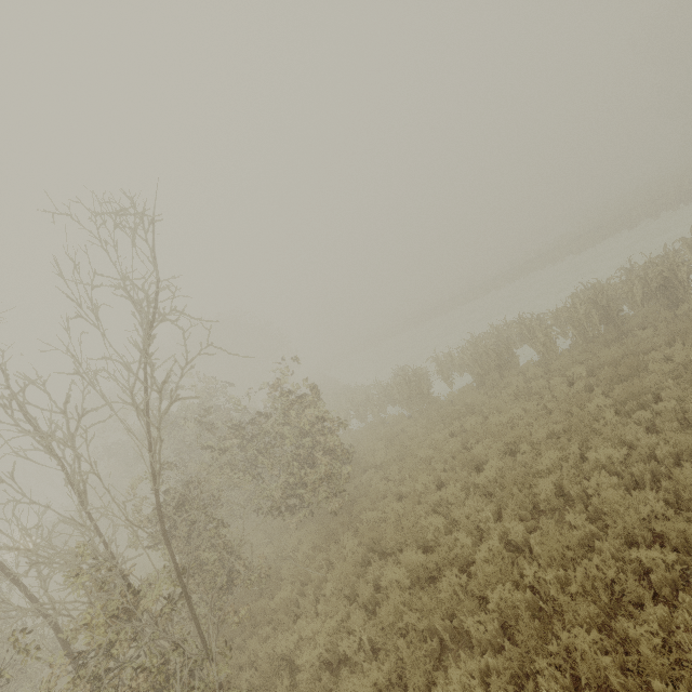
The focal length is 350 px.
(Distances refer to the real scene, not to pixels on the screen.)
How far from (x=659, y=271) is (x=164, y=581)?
16.5 meters

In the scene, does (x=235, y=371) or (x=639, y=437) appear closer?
(x=639, y=437)

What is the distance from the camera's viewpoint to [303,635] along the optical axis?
280 inches

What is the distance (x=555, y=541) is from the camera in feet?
18.8

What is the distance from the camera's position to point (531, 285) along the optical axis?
109 ft

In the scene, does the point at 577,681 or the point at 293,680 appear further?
the point at 293,680

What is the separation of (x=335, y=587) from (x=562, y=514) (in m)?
5.33

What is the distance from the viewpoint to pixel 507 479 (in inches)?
324

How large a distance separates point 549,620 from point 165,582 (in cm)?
642

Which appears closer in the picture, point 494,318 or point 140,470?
point 140,470

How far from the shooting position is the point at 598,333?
1279cm

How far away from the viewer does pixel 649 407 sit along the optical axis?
8.30 meters

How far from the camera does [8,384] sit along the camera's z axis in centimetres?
595

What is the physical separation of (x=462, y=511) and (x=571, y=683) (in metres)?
3.64

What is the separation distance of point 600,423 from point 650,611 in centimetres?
438

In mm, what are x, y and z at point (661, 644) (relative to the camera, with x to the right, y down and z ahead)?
(3879, 3679, 4258)

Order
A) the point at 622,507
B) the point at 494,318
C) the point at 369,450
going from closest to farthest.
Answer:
1. the point at 622,507
2. the point at 369,450
3. the point at 494,318

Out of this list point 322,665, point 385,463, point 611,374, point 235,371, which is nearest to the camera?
point 322,665

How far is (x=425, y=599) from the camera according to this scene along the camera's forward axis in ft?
19.8
